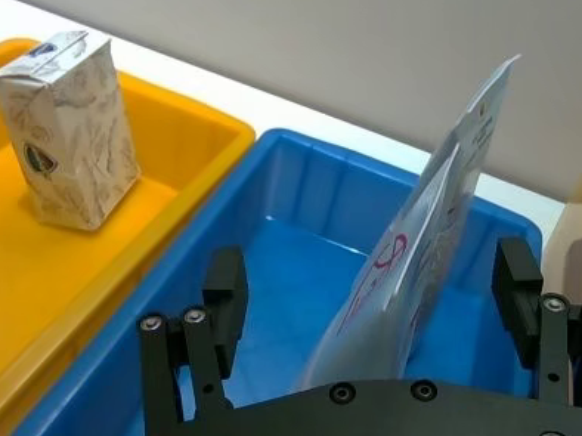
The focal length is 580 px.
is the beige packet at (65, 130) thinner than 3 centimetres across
No.
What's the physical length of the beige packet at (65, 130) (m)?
~0.109 metres.
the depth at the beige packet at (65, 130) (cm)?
~29.9 centimetres.
